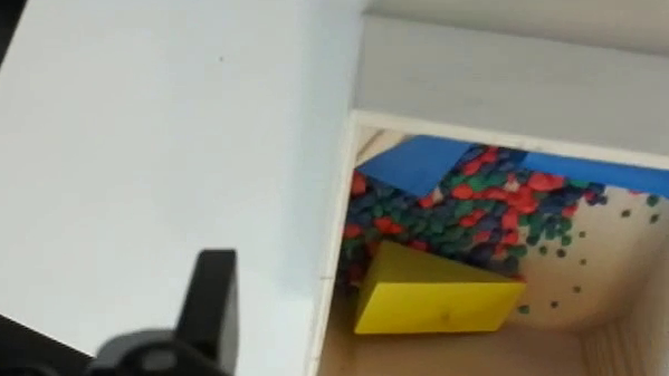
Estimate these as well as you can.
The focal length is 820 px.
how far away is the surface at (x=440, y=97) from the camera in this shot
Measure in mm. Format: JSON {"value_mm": 237}
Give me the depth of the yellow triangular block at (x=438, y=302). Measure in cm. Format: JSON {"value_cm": 32}
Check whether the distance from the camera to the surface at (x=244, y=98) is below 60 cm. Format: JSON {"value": true}
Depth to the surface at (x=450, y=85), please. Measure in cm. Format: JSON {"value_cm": 24}
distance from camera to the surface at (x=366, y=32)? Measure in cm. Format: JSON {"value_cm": 26}
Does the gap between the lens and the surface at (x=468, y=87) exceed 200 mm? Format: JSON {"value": true}
